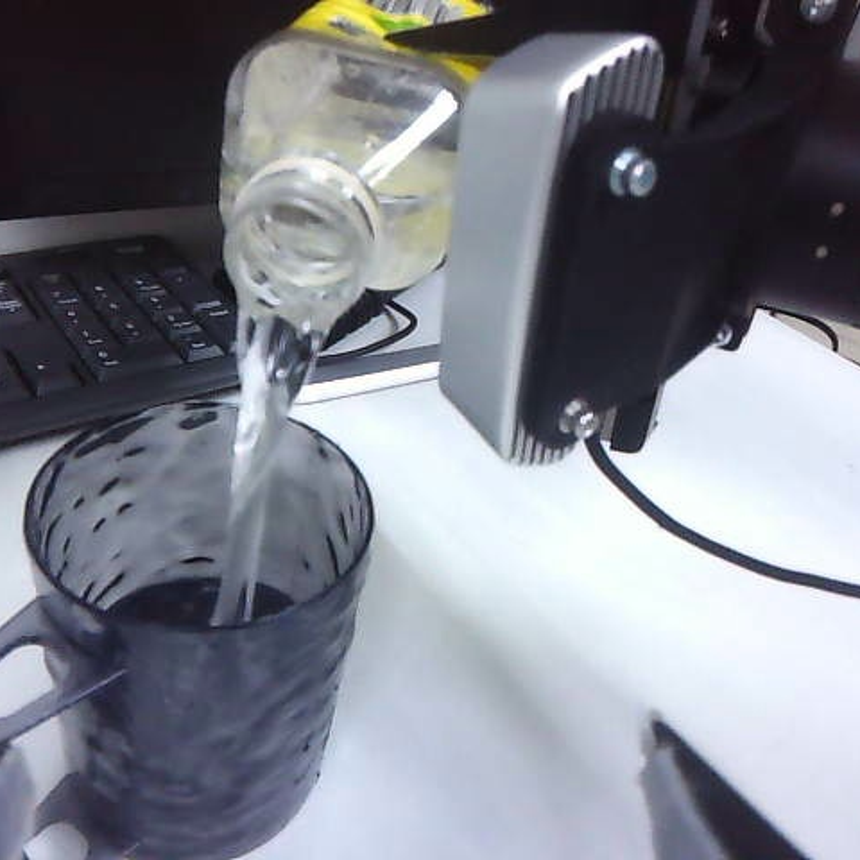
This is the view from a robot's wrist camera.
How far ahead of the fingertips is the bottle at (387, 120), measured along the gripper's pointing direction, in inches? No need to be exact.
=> ~5 inches
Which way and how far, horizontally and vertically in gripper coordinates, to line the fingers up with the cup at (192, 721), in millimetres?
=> Left by 37 millimetres, then down by 59 millimetres
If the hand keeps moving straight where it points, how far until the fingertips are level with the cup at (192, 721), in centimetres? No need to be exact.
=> ~6 centimetres
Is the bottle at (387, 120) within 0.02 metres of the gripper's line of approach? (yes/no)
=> No
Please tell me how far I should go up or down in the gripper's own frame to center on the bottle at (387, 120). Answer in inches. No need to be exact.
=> Up by 2 inches
